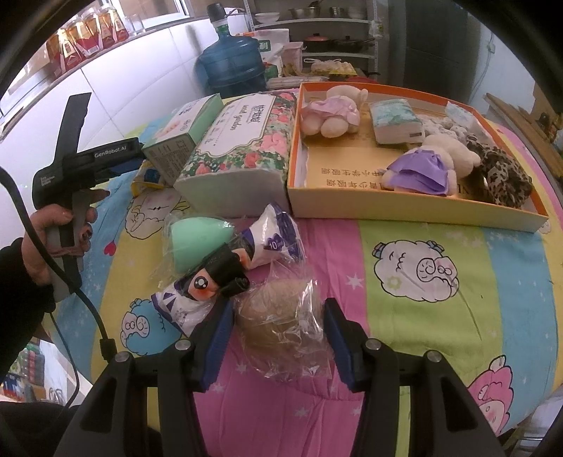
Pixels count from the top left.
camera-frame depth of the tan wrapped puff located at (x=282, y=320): 0.10 meters
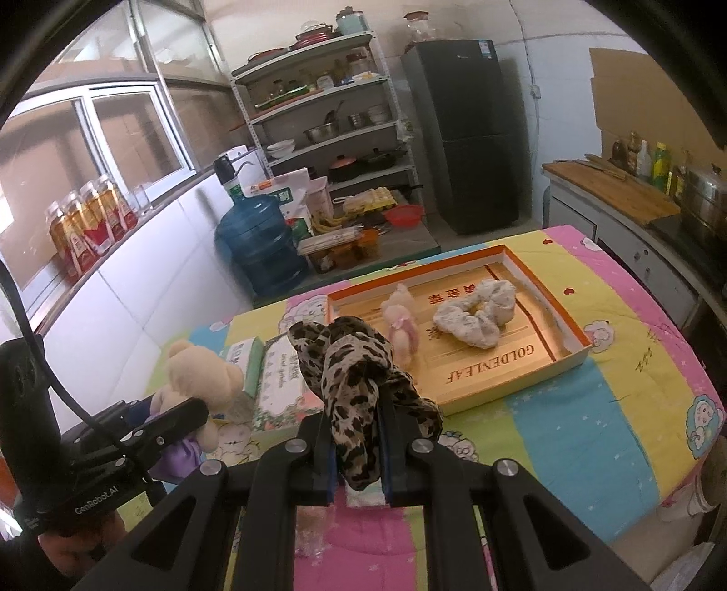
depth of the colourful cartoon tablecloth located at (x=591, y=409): 0.21 meters
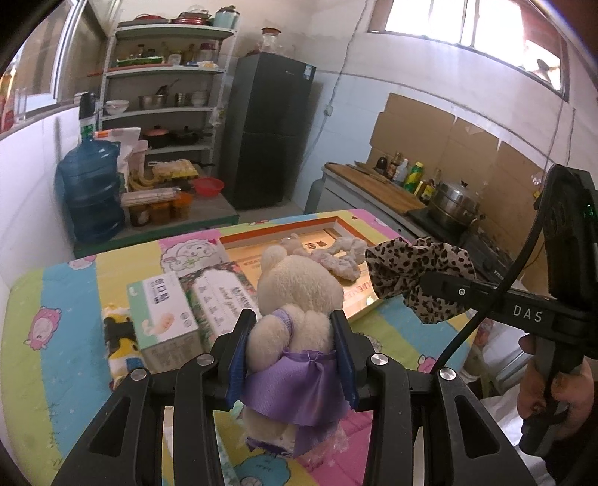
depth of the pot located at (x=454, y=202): 0.88 meters
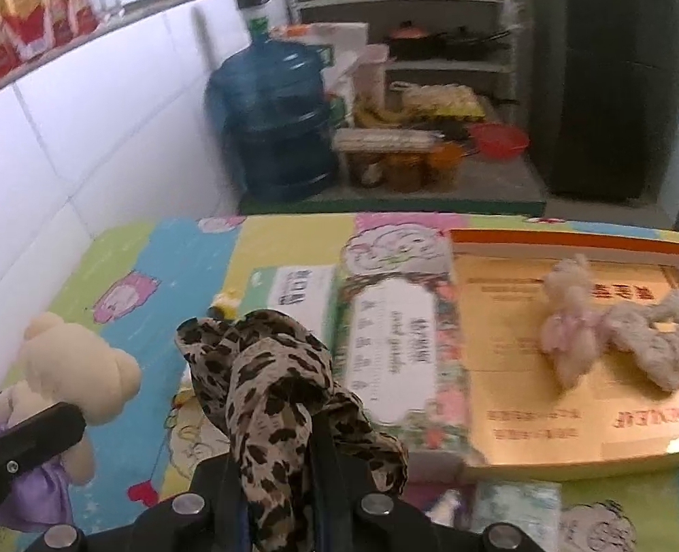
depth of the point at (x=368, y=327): 0.27 meters
